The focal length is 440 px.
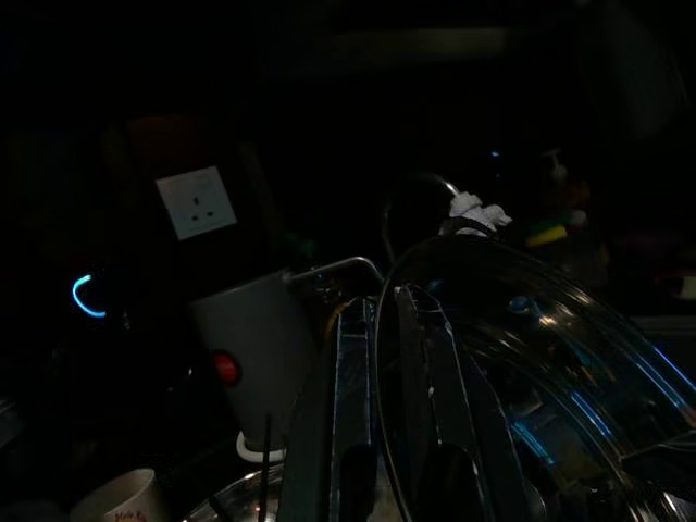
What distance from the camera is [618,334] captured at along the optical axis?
199mm

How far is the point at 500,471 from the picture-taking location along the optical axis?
2.57 inches

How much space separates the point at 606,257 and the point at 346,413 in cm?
93.4

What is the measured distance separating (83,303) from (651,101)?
3.461 ft

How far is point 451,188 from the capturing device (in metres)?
0.600

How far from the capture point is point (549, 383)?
0.198 m

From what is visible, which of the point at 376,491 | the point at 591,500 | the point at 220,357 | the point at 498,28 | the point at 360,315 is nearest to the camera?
the point at 376,491

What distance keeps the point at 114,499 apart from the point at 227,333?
207 millimetres

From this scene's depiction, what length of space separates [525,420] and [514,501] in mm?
145

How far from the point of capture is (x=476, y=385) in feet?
0.256

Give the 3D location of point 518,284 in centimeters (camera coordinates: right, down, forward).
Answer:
(7.7, 1.2, 20.5)

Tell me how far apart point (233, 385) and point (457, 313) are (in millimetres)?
377

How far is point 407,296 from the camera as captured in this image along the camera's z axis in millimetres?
109

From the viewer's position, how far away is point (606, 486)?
0.573ft

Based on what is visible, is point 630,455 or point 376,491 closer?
point 376,491

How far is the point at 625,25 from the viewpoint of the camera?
2.925ft

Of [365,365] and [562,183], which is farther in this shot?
[562,183]

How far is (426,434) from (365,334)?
0.025 metres

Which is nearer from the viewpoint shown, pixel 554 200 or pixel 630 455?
pixel 630 455

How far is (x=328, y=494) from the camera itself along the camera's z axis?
62mm

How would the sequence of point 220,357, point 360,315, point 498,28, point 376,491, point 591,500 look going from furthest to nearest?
point 498,28 → point 220,357 → point 591,500 → point 360,315 → point 376,491

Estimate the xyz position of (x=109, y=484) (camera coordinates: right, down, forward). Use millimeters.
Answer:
(-268, 247, 476)

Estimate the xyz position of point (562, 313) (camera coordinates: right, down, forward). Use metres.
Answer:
(0.098, 0.025, 0.205)
